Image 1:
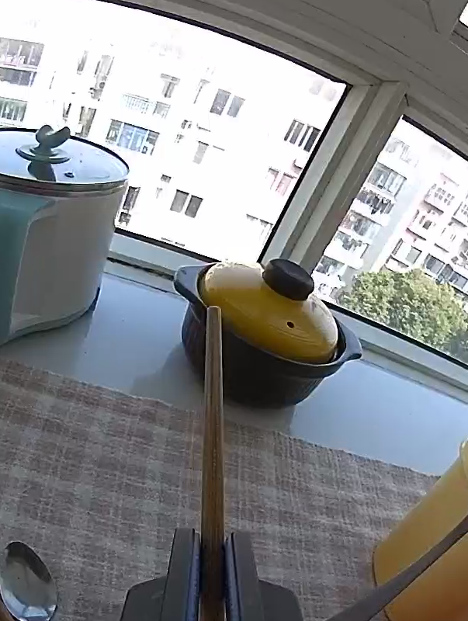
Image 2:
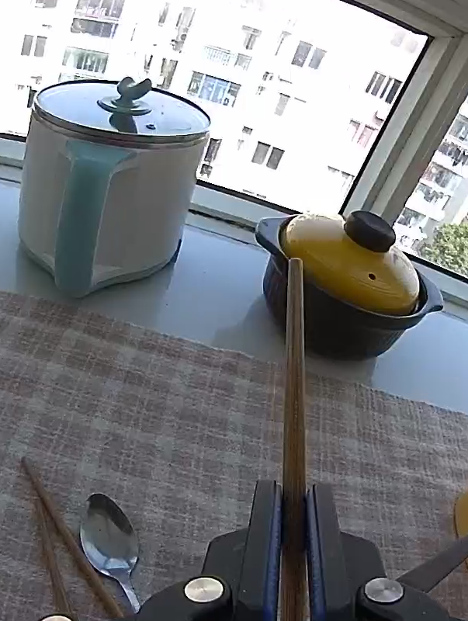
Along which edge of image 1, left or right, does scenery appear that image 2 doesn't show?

Right

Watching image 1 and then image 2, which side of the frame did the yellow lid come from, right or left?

Left

